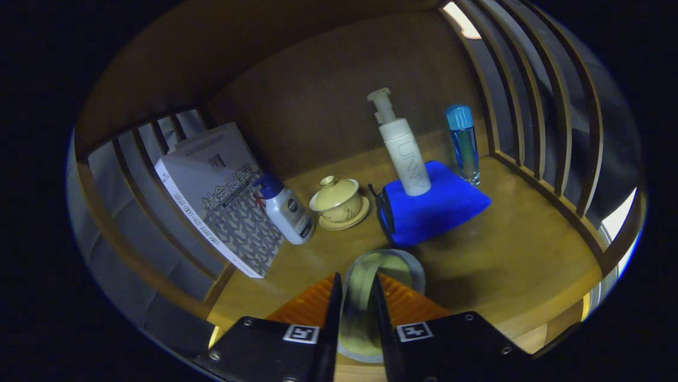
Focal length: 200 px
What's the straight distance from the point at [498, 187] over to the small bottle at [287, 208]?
Approximately 31.5 centimetres.

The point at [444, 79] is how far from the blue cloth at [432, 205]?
Looks like 24.4 centimetres.

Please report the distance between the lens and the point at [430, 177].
Roughly 28.9 centimetres.

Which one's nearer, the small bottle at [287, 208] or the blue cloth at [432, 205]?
The blue cloth is closer.

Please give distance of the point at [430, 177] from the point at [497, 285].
Just about 21.3 centimetres.

